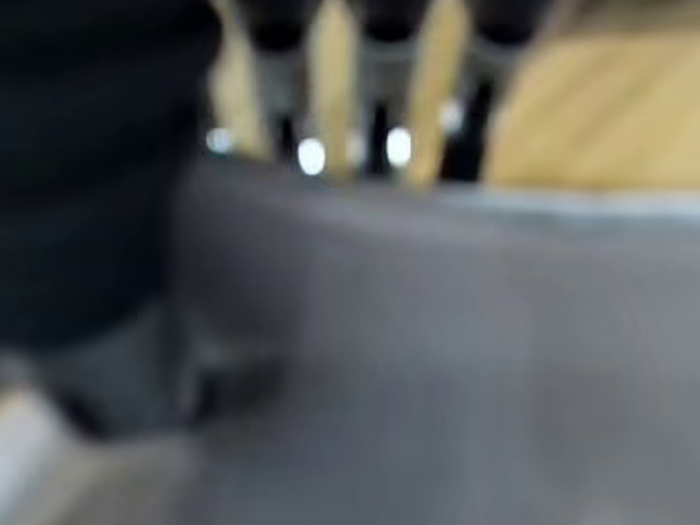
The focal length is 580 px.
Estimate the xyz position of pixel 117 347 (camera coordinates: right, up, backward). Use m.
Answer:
(-0.036, -0.013, -0.090)

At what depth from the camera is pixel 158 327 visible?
0.306 ft

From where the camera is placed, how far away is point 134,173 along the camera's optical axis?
0.070 meters

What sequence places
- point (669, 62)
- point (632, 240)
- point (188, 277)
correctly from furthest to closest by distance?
point (669, 62) → point (188, 277) → point (632, 240)

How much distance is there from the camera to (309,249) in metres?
0.117

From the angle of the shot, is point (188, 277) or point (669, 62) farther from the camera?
point (669, 62)

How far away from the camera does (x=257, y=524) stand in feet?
0.392

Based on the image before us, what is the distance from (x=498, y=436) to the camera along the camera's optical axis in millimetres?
105

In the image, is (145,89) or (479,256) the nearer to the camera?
(145,89)

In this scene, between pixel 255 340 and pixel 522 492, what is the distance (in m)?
0.063

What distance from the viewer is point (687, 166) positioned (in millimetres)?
155

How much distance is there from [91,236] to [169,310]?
0.025 metres

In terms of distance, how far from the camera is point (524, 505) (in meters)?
0.100

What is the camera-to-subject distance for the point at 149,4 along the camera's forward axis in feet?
0.187

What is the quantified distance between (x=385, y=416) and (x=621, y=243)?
53 millimetres

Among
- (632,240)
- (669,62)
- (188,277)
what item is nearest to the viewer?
(632,240)

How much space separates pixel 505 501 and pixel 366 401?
33 mm

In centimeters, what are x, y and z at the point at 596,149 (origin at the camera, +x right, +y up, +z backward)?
(7.3, 3.3, -17.4)

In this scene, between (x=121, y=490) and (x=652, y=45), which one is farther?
(x=652, y=45)

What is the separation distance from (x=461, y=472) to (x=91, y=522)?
0.266ft

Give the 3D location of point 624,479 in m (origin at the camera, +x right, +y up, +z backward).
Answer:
(0.046, -0.036, -0.099)

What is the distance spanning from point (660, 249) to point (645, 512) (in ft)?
0.141

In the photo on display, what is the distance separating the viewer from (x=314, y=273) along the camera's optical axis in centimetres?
12.0
